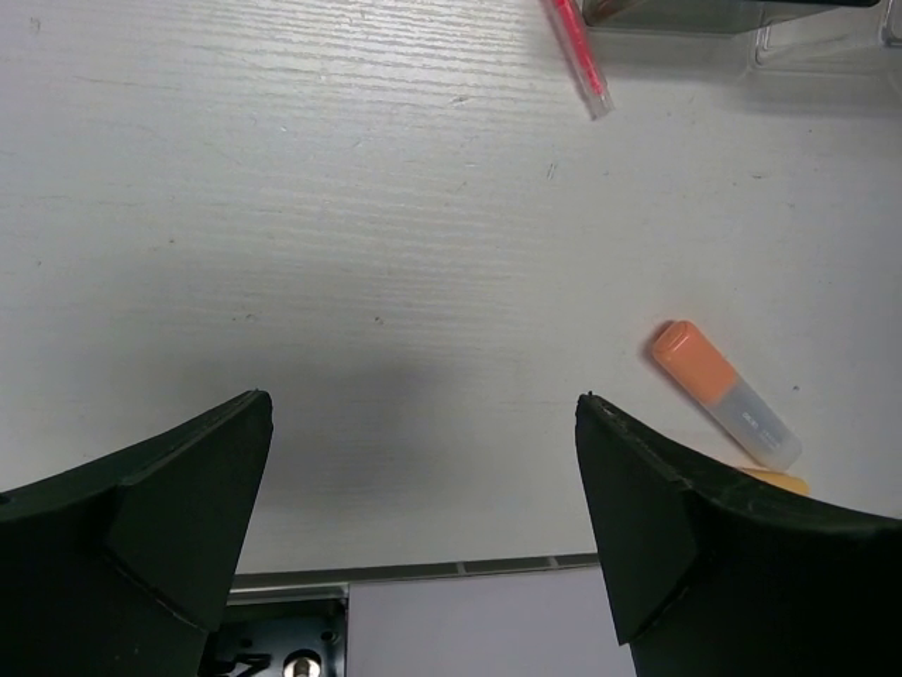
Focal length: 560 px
Relative to my fingertips, how far to the side is the pink pen at column 596, row 99?
a. right 7 centimeters
b. left 7 centimeters
a
how far do I still have to push forward to be even with the pink pen at column 596, row 99
a. 9 centimeters
b. 15 centimeters
b
